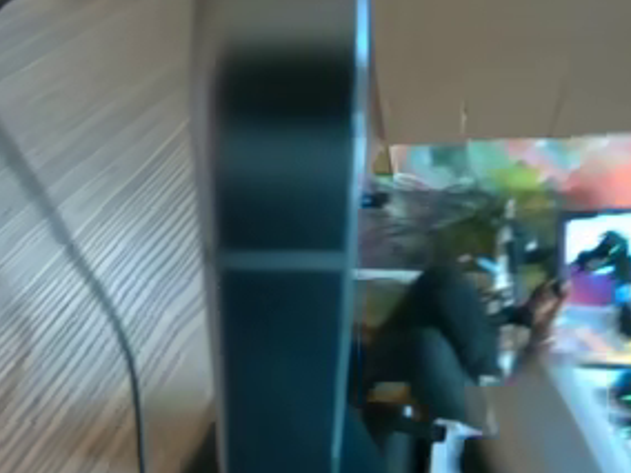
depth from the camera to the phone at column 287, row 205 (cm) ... 4.6
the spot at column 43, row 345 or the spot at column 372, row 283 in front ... spot at column 43, row 345
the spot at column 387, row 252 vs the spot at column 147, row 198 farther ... spot at column 387, row 252
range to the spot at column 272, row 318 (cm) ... 5.0
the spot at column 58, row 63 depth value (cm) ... 38.4
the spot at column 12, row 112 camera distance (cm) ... 35.5
